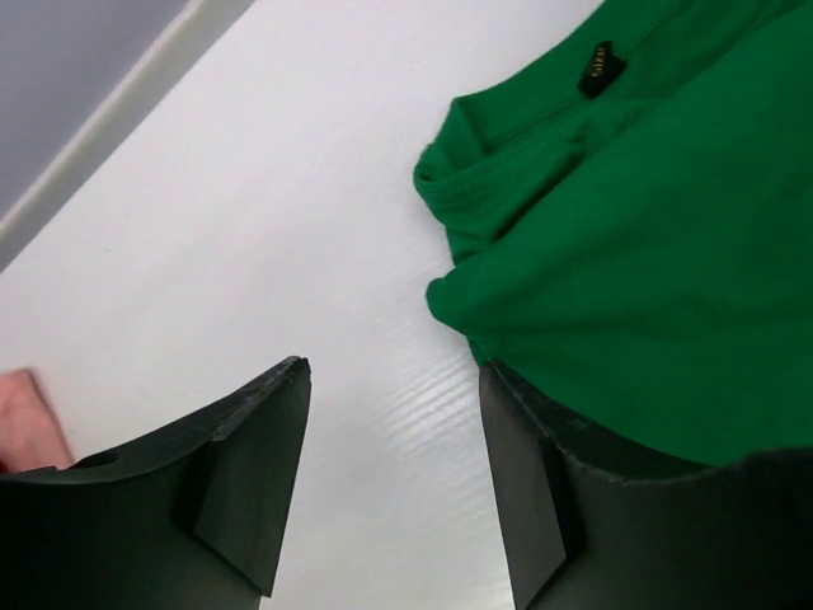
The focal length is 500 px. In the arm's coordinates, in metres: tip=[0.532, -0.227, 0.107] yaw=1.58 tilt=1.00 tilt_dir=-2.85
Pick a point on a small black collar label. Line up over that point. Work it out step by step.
Small black collar label: pixel (601, 66)
Spot straight below the gripper: (468, 357)
Offset right in the image ≈ 0.060 m
Offset up in the image ≈ 0.111 m
Image right, in the arm's axes = (cos(yaw), sin(yaw)) = (cos(1.58), sin(1.58)) = (-0.009, 1.000)
Image up, in the arm's axes = (-sin(yaw), cos(yaw)) = (-1.000, -0.009)
Move = offset right · image right + offset up · image up = 0.060 · (-0.009, 1.000) + 0.111 · (-1.000, -0.009) = (-0.112, 0.059) m
Goal = tip + move = (0.532, -0.227) + (-0.112, 0.059) = (0.420, -0.168) m
Length of the move = √((-0.112)² + 0.059²) = 0.127 m
Lined up to begin with (within 0.02 m)? 0.127 ≥ 0.02, so no
